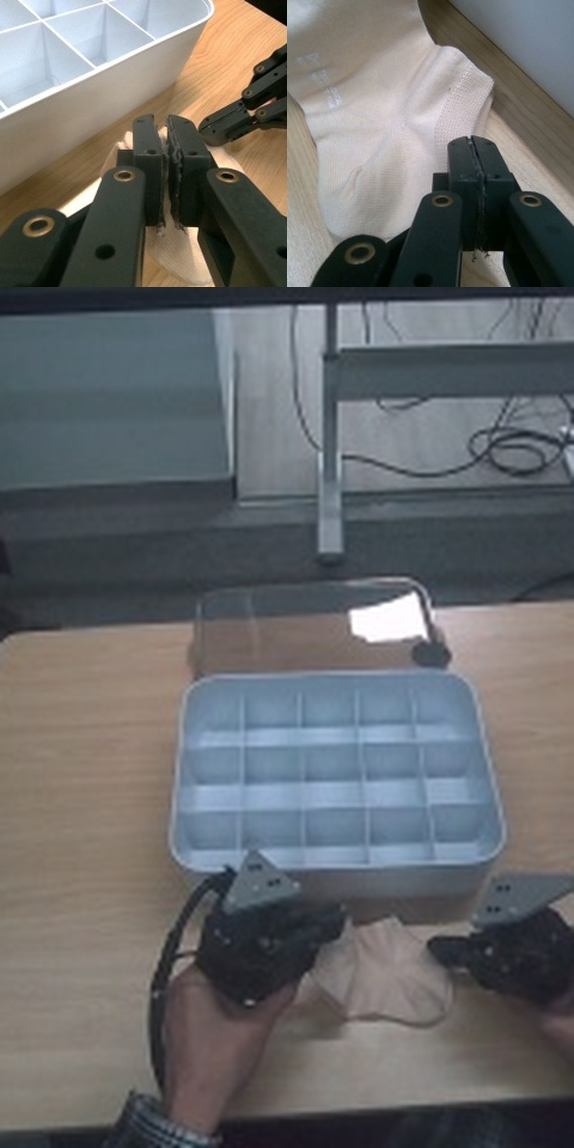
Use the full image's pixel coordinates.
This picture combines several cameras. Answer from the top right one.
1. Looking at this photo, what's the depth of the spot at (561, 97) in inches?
I'd estimate 4.9 inches.
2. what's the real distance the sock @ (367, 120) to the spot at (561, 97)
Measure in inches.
Straight line: 3.8 inches.
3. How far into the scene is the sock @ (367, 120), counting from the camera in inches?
About 4.9 inches from the camera.
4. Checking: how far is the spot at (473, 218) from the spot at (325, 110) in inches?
3.7 inches
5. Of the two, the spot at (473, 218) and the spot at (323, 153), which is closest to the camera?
It looks like the spot at (473, 218) is nearer.
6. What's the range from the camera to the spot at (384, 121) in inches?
Depth: 4.8 inches.
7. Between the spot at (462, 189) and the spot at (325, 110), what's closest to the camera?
It looks like the spot at (462, 189) is nearer.
